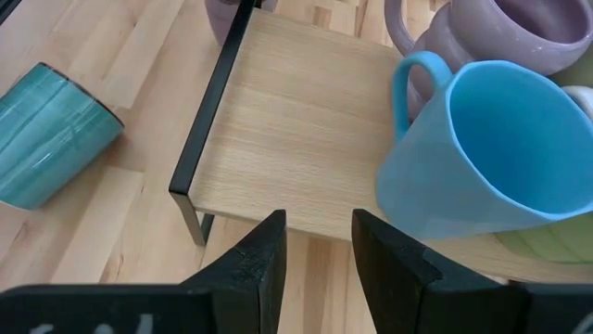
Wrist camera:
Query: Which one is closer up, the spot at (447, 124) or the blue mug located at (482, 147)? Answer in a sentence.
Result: Of the spot at (447, 124) and the blue mug located at (482, 147), nearest the camera position is the spot at (447, 124).
